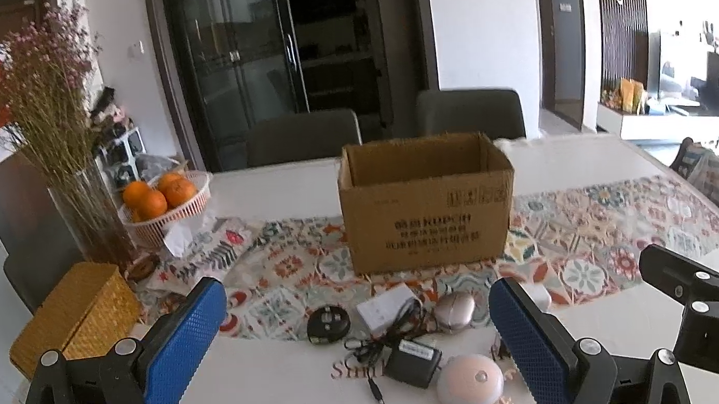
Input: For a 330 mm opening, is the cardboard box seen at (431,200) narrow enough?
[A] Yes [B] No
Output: A
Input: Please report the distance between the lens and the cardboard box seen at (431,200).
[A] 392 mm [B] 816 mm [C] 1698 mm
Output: A
